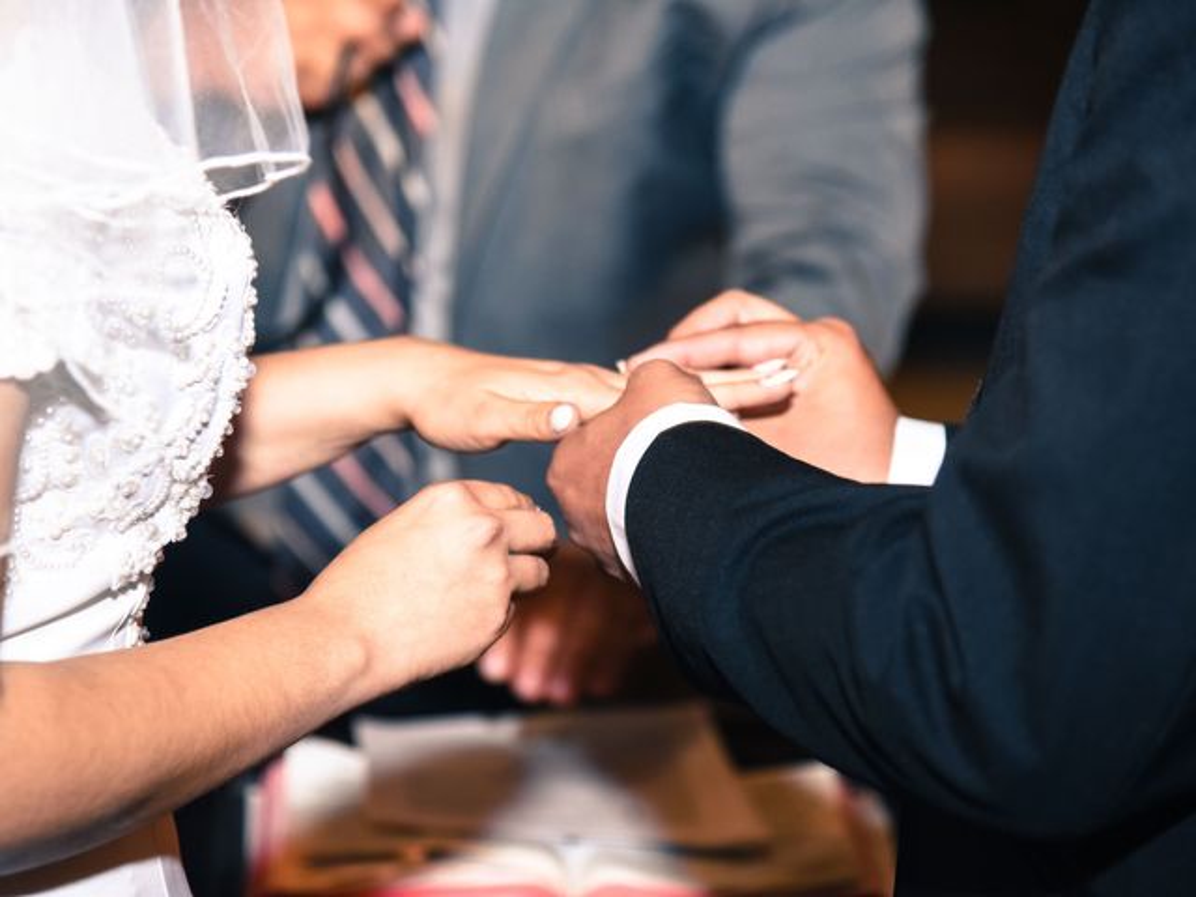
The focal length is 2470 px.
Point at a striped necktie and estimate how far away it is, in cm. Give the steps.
Location: (355, 294)
Opposite edges: (303, 585), (404, 55)
Apparent span = √((404 − 303)² + (585 − 55)²) = 540 px
Real span ≈ 38.6 cm
Distance = focal length × real span ÷ apparent span = 2470 × 38.6 ÷ 540 = 176.6 cm
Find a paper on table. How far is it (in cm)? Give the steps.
Location: (563, 778)
Opposite edges: (369, 767), (742, 793)
Apparent span = √((742 − 369)² + (793 − 767)²) = 374 px
Real span ≈ 23.3 cm
Distance = focal length × real span ÷ apparent span = 2470 × 23.3 ÷ 374 = 153.9 cm
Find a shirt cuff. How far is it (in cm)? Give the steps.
Location: (636, 456)
Opposite edges: (608, 524), (688, 402)
Apparent span = √((688 − 608)² + (524 − 402)²) = 146 px
Real span ≈ 6.7 cm
Distance = focal length × real span ÷ apparent span = 2470 × 6.7 ÷ 146 = 113.3 cm
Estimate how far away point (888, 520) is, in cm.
105.0
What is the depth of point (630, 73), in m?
1.725
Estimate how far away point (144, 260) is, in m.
1.063
